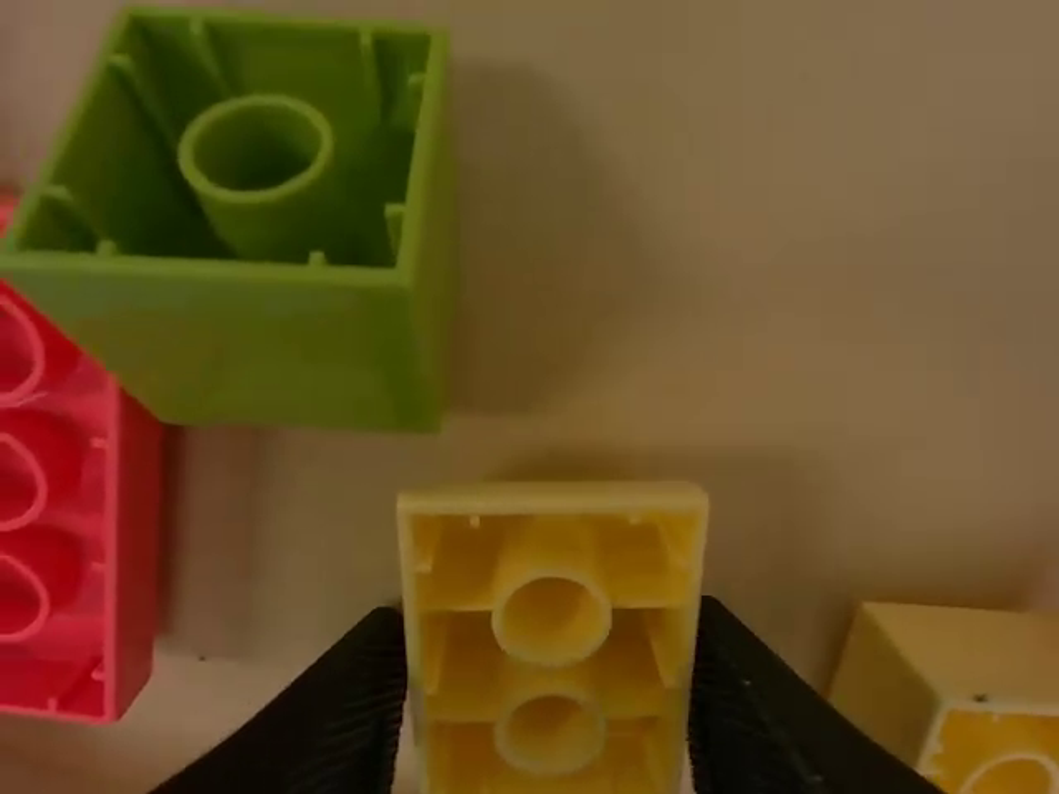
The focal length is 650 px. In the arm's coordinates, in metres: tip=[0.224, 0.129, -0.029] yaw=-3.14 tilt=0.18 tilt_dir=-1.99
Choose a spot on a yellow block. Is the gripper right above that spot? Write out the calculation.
Yellow block: at (550, 616)
Going straight down, the gripper lands at: (547, 637)
Offset right in the picture ≈ 0.000 m
Offset up in the picture ≈ 0.012 m
Picture right, in the arm's axes = (cos(yaw), sin(yaw)) = (cos(-3.14), sin(-3.14)) = (-1.000, -0.002)
Picture up, in the arm's axes = (-sin(yaw), cos(yaw)) = (0.002, -1.000)
Move = offset right × picture right + offset up × picture up = 0.000 × (-1.000, -0.002) + 0.012 × (0.002, -1.000) = (0.000, -0.012) m
New position = tip + move = (0.224, 0.129) + (0.000, -0.012) = (0.224, 0.117) m
Length of the move = √(0.000² + (-0.012)²) = 0.012 m
Lined up (within 0.02 m)? 0.012 < 0.02, so yes
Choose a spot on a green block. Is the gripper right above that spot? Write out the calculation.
Green block: at (300, 331)
Going straight down, the gripper lands at: (547, 637)
Offset right in the picture ≈ -0.023 m
Offset up in the picture ≈ 0.050 m
Picture right, in the arm's axes = (cos(yaw), sin(yaw)) = (cos(-3.14), sin(-3.14)) = (-1.000, -0.002)
Picture up, in the arm's axes = (-sin(yaw), cos(yaw)) = (0.002, -1.000)
Move = offset right × picture right + offset up × picture up = -0.023 × (-1.000, -0.002) + 0.050 × (0.002, -1.000) = (0.023, -0.050) m
New position = tip + move = (0.224, 0.129) + (0.023, -0.050) = (0.247, 0.079) m
Length of the move = √(0.023² + (-0.050)²) = 0.055 m
Lined up (within 0.02 m)? 0.055 ≥ 0.02, so no
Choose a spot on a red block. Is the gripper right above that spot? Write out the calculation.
Red block: at (123, 546)
Going straight down, the gripper lands at: (547, 637)
Offset right in the picture ≈ -0.053 m
Offset up in the picture ≈ 0.020 m
Picture right, in the arm's axes = (cos(yaw), sin(yaw)) = (cos(-3.14), sin(-3.14)) = (-1.000, -0.002)
Picture up, in the arm's axes = (-sin(yaw), cos(yaw)) = (0.002, -1.000)
Move = offset right × picture right + offset up × picture up = -0.053 × (-1.000, -0.002) + 0.020 × (0.002, -1.000) = (0.053, -0.020) m
New position = tip + move = (0.224, 0.129) + (0.053, -0.020) = (0.277, 0.109) m
Length of the move = √(0.053² + (-0.020)²) = 0.057 m
Lined up (within 0.02 m)? 0.057 ≥ 0.02, so no
